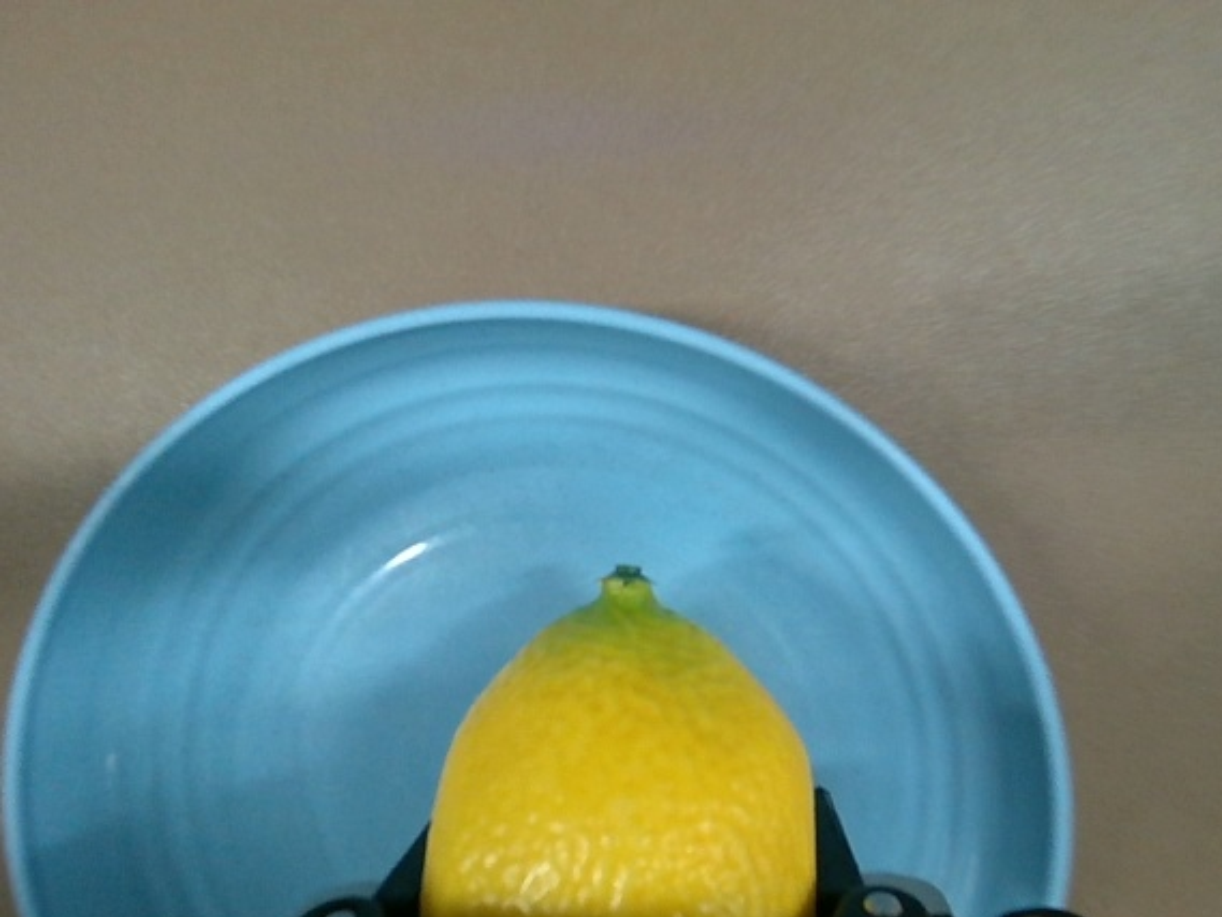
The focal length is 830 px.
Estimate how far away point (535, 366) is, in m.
0.148
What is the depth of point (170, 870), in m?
0.168
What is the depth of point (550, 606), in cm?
16.6
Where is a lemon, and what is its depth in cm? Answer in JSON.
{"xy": [623, 847], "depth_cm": 9.9}
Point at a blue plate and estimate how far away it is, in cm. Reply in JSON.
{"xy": [280, 613], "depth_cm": 16.5}
